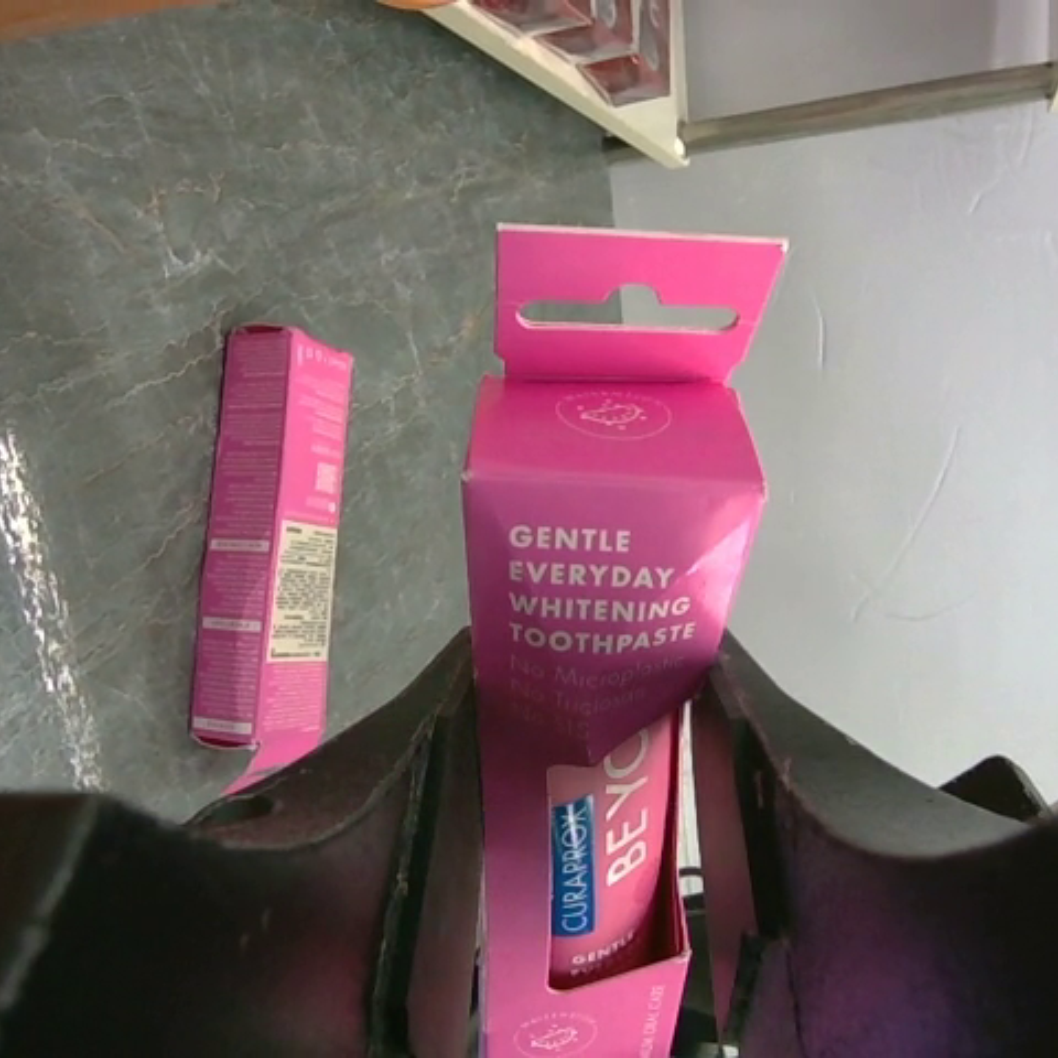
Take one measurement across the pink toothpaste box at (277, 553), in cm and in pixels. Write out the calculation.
Real size ≈ 4.8 cm
Edge pixels: (206, 548), (333, 558)
Size in the image = √((333 - 206)² + (558 - 548)²) = 127 px
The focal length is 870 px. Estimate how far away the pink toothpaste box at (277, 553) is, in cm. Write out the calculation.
Distance = focal length · real size / size in the image = 870 · 4.8 / 127 = 32.9 cm
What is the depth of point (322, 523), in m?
0.35
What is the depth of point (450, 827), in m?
0.09
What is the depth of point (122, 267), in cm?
29.8
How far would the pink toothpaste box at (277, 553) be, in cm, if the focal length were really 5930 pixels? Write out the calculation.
Distance = focal length · real size / size in the image = 5930 · 4.8 / 127 = 224.1 cm
